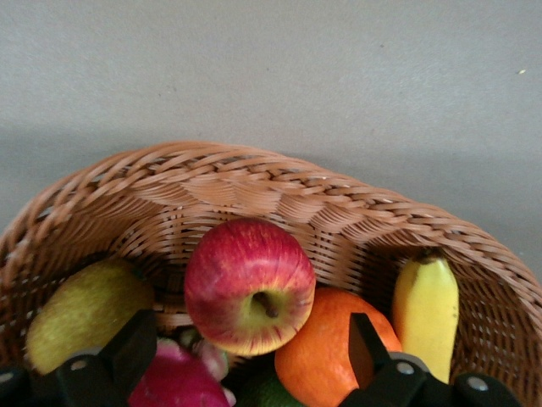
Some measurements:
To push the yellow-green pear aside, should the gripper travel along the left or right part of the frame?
left

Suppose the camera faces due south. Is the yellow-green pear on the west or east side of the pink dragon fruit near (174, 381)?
east

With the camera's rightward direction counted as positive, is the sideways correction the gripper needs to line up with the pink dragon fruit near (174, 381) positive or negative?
negative

